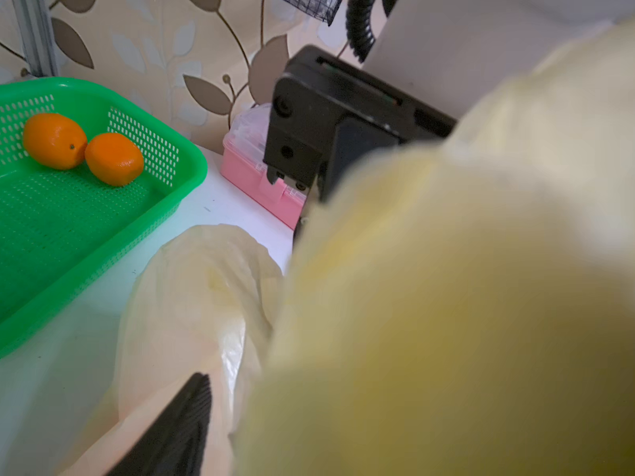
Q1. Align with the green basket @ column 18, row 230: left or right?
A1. left

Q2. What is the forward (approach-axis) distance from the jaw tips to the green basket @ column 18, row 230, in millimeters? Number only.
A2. 245

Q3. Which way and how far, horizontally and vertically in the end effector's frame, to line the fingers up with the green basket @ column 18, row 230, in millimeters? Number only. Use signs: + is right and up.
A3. [-347, -59]

